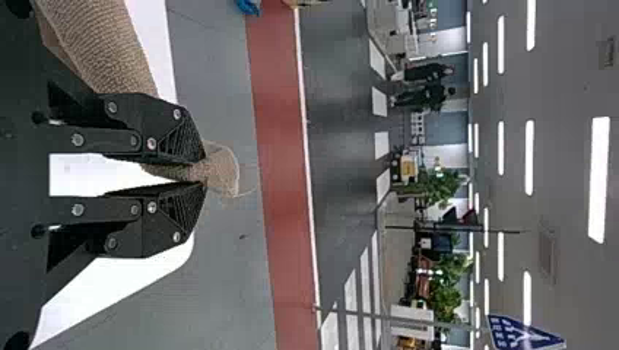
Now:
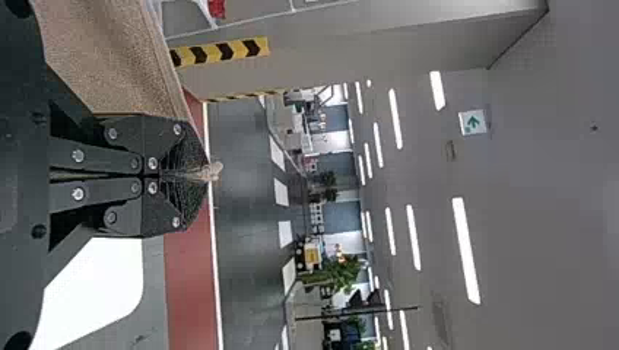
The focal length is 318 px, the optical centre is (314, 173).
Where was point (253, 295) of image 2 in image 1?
[345, 203]
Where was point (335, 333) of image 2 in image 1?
[426, 241]
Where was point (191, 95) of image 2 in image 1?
[283, 2]
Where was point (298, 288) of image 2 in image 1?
[391, 198]
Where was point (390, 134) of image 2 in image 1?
[519, 32]
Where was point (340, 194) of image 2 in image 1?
[446, 104]
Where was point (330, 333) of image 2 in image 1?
[421, 241]
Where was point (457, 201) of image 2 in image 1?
[600, 122]
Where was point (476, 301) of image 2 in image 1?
[598, 239]
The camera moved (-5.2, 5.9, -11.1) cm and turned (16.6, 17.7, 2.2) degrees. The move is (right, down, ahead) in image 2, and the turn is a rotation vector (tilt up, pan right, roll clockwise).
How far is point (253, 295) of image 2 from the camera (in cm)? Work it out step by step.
Same point in image 1: (345, 203)
Lens distortion: small
Corrected for the turn = (345, 203) rotated by (-16.6, -17.7, -2.2) degrees = (247, 304)
Parallax in y = 304 - 295 = 9 px, too small to triangulate
Depth: about 406.1 cm
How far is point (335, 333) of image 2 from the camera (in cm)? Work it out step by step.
Same point in image 1: (426, 241)
Lens distortion: small
Corrected for the turn = (426, 241) rotated by (-16.6, -17.7, -2.2) degrees = (333, 337)
Parallax in y = 337 - 333 = 4 px, too small to triangulate
Depth: about 1317.5 cm
